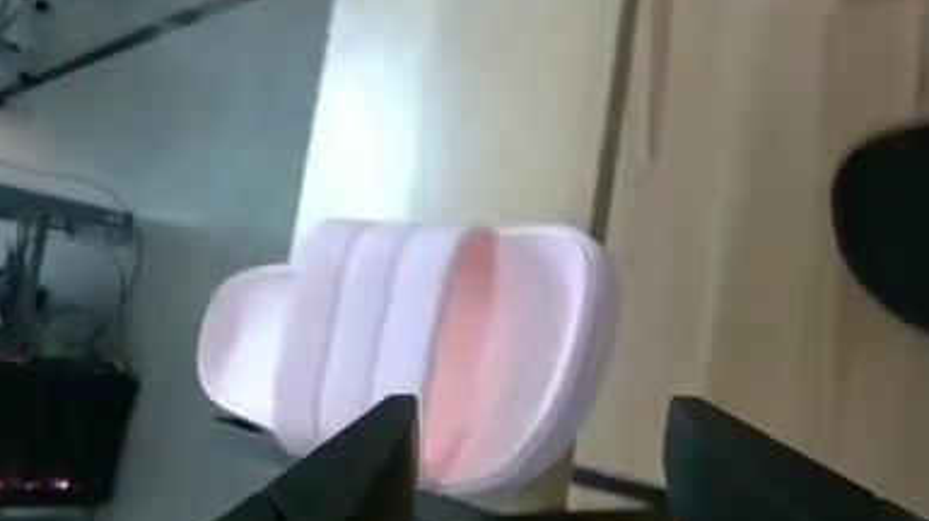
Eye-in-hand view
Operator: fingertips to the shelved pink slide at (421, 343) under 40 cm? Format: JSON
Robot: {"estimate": true}
